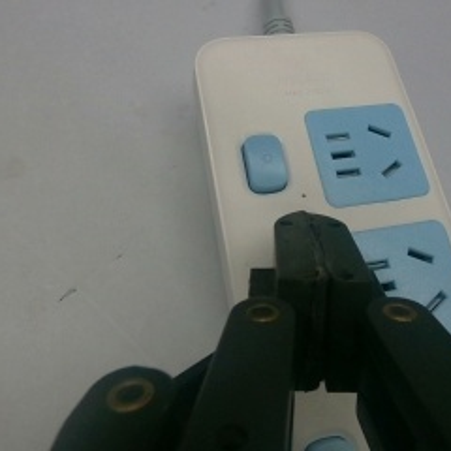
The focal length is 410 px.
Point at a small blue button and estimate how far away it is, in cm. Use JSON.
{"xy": [264, 153], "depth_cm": 12.2}
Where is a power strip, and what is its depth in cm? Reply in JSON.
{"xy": [316, 149], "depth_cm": 12.6}
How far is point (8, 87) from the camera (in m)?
0.153
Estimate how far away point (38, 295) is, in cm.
12.8
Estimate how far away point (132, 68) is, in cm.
16.4
